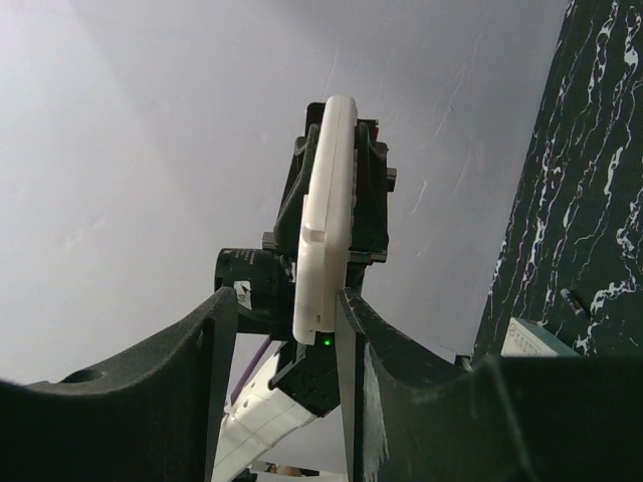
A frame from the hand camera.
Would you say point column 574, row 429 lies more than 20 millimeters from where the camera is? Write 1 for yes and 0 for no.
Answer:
1
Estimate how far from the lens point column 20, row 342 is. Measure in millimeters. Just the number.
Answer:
764
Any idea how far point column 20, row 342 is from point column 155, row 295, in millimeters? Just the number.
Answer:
272
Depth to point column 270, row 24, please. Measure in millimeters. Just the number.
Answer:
660
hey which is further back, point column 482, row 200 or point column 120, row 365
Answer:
point column 482, row 200
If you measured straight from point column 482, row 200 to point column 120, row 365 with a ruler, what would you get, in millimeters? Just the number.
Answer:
714
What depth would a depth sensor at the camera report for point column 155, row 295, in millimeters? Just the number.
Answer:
750
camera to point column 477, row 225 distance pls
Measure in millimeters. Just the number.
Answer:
730
